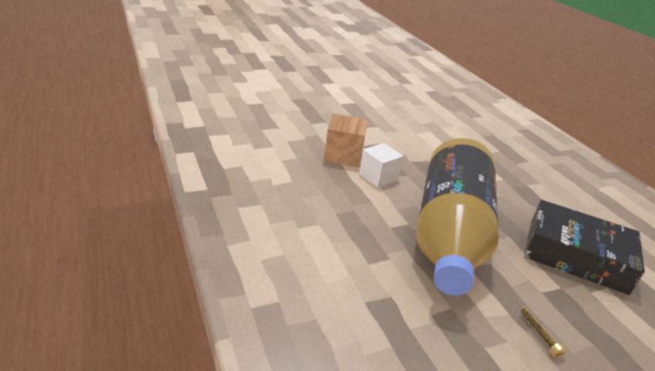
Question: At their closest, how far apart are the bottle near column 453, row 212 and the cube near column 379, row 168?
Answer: 2.9 centimetres

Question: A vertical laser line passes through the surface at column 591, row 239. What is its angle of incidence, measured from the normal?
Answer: 0°

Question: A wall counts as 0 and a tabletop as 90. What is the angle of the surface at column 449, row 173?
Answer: 62°

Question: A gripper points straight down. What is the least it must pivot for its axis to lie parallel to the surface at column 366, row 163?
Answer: 0°

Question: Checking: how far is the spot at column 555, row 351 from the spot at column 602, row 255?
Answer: 11.8 centimetres

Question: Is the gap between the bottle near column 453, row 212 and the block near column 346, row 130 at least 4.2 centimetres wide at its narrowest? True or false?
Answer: true

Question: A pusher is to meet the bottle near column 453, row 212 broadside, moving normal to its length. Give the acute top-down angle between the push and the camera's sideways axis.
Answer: 11°

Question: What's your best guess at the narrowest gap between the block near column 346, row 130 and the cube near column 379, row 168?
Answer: 0.9 centimetres

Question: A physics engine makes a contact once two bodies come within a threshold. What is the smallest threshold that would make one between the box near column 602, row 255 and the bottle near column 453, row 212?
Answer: 3.7 centimetres

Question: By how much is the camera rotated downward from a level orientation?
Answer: 34°

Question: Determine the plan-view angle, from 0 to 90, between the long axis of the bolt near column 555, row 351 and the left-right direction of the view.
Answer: 71°

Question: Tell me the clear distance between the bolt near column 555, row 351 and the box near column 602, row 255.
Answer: 7.5 centimetres

